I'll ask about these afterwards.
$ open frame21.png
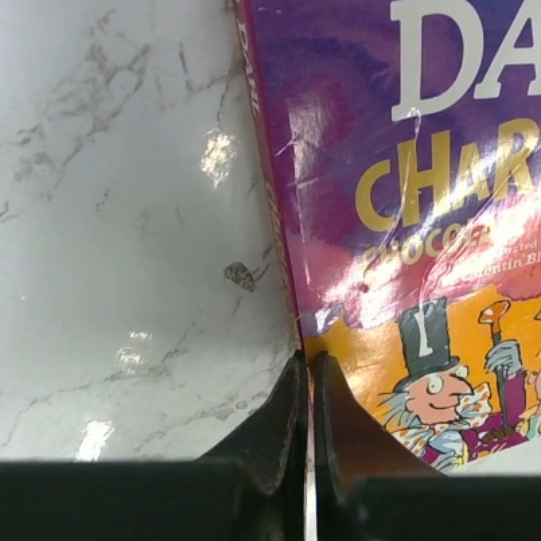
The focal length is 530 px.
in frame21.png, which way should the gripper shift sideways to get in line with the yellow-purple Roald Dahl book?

right

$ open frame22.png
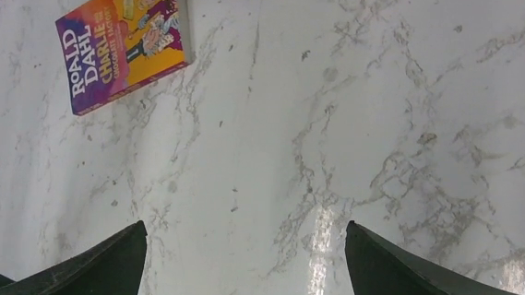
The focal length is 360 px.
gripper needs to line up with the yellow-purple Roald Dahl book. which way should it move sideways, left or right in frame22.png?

left

